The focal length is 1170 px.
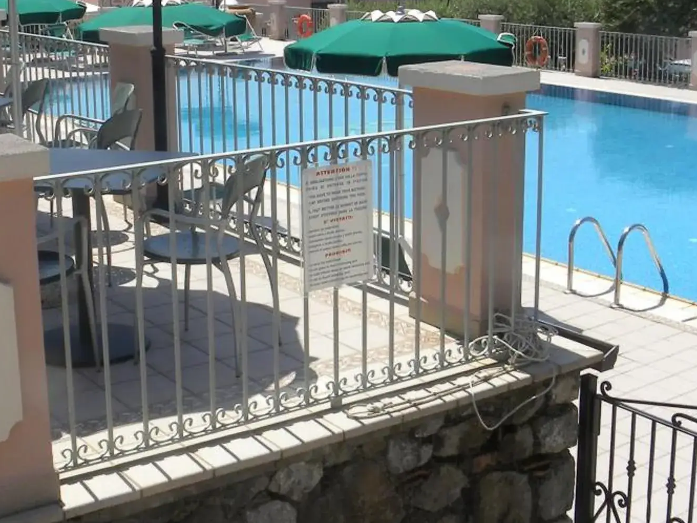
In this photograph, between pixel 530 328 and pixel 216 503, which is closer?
pixel 216 503

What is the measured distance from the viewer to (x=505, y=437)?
573cm

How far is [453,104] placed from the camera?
5.68 metres

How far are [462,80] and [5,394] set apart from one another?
2605 millimetres

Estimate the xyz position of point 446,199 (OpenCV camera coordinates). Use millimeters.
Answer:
(454, -292, 5489)

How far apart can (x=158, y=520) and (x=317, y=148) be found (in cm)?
162

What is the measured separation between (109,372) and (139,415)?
0.39m

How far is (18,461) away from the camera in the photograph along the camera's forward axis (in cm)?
412

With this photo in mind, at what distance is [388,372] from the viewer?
17.5 ft

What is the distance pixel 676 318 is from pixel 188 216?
16.6 feet

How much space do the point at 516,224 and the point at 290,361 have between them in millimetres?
1262

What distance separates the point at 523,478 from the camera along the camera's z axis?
5.86 metres

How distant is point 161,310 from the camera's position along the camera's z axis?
634 centimetres

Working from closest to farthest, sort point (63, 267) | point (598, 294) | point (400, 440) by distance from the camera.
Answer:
point (63, 267) → point (400, 440) → point (598, 294)

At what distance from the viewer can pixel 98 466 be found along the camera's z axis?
4.44m

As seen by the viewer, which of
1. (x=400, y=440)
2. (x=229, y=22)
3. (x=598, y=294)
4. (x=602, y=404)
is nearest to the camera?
(x=400, y=440)

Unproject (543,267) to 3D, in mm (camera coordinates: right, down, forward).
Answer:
(1865, 47, 11407)

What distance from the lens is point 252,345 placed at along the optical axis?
5.77 m

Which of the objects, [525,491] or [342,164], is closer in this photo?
[342,164]

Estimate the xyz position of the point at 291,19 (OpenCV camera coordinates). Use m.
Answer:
(-1.51, -6.41, 30.53)

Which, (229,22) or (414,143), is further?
(229,22)

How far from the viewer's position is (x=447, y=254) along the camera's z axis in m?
5.73

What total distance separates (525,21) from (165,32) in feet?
68.3
